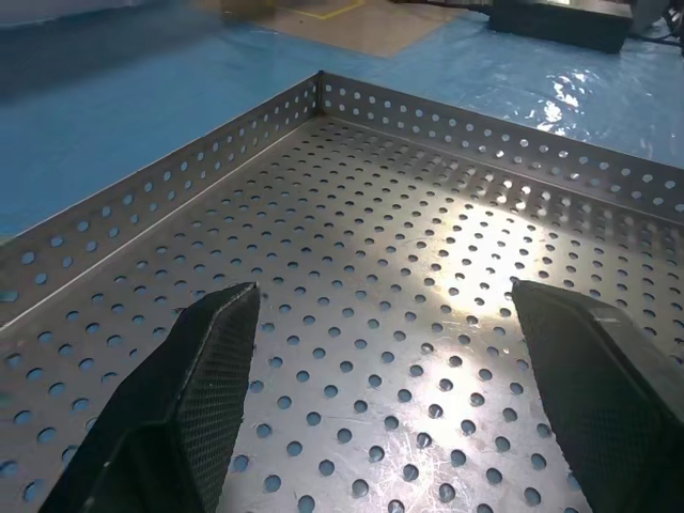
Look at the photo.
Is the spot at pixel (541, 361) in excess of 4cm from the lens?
yes

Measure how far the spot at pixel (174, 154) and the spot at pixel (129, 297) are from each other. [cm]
9.5

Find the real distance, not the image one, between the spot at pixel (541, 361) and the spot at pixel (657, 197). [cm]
28.9

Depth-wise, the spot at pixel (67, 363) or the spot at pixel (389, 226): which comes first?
spot at pixel (67, 363)

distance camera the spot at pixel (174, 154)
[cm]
26.2

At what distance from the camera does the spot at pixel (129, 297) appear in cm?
22.5

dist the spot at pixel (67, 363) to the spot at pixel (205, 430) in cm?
16.6

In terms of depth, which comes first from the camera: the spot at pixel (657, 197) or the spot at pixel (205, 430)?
spot at pixel (205, 430)

